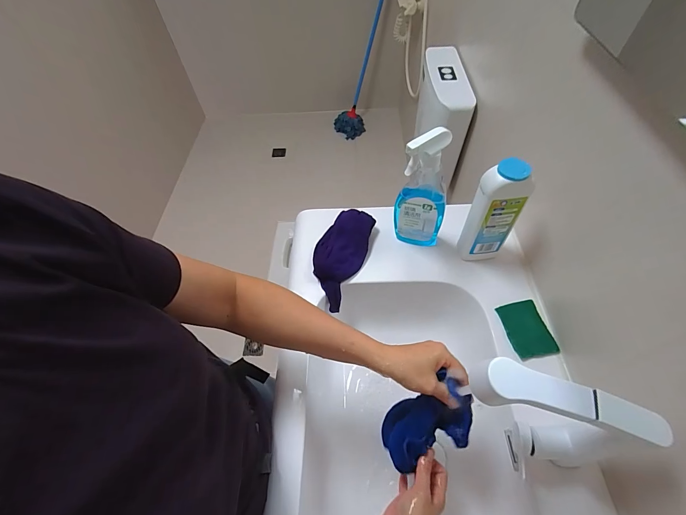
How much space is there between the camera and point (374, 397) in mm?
647

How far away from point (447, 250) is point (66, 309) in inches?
24.42

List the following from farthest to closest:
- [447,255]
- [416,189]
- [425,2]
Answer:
[425,2], [447,255], [416,189]

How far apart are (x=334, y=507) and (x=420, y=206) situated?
0.551 metres

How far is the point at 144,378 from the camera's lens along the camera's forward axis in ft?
0.792

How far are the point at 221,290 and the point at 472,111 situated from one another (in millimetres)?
811

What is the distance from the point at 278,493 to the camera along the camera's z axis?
45.3cm

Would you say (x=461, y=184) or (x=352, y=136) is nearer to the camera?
(x=461, y=184)

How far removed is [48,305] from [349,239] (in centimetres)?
51.7

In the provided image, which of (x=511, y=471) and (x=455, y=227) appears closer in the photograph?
(x=511, y=471)

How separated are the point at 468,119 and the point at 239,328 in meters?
0.818

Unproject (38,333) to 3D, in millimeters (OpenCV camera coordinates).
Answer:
(-185, 46, 196)

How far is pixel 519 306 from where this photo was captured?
59.1 cm

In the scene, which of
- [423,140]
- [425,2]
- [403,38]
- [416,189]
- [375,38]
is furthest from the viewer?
[375,38]

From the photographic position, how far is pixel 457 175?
3.463 ft

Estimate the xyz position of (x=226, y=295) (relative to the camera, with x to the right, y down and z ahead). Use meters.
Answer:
(-0.147, 0.047, 0.406)

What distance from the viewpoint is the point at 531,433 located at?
0.434 metres

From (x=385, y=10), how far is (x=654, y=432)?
7.148 feet

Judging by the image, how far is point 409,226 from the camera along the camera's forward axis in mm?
666

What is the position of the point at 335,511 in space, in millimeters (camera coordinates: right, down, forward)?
(-13, 428, 546)

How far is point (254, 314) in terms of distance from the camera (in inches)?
16.74

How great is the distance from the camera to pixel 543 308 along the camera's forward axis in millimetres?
590
